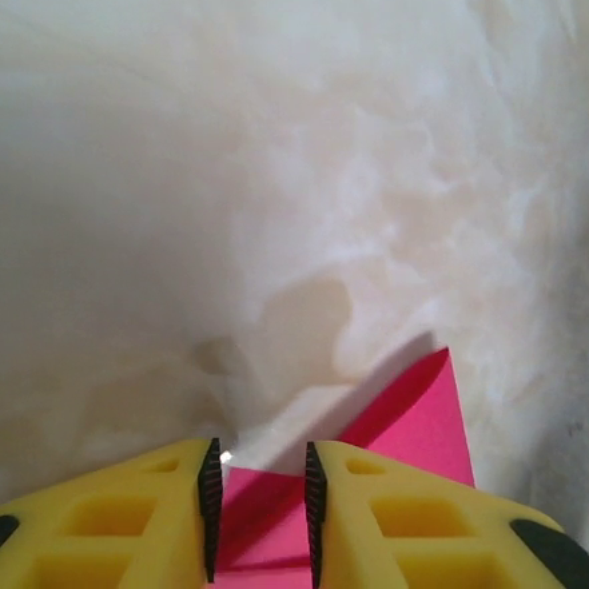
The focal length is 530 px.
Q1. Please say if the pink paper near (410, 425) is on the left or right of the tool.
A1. Right.

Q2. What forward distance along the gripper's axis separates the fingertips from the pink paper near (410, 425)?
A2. About 1.0 inches.

